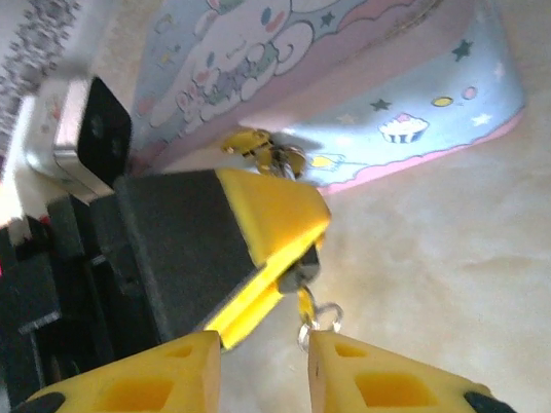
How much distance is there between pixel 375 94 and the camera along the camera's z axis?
0.13 meters

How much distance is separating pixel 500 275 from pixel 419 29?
87 mm

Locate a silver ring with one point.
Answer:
(322,315)

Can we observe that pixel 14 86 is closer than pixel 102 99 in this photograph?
No

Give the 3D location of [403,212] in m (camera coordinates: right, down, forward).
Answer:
(0.054, 0.002, 0.173)

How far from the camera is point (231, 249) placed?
119 millimetres

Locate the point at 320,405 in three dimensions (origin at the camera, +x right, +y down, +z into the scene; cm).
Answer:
(0.9, 3.9, 8.0)

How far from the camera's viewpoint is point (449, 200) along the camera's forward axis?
161 mm

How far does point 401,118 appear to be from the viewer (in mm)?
141

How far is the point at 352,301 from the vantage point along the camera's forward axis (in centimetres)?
17.7

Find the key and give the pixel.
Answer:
(304, 303)

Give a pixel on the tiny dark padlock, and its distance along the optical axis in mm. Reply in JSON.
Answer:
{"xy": [299, 271], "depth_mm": 148}

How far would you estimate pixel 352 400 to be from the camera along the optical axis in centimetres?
6.3

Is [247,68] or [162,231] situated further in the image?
[247,68]

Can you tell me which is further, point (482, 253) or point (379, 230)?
point (379, 230)

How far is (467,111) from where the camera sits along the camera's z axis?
138 mm

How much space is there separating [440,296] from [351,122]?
0.07 m

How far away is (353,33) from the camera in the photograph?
0.12 metres

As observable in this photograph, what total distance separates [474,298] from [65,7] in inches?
30.80

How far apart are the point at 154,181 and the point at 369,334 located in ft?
0.35
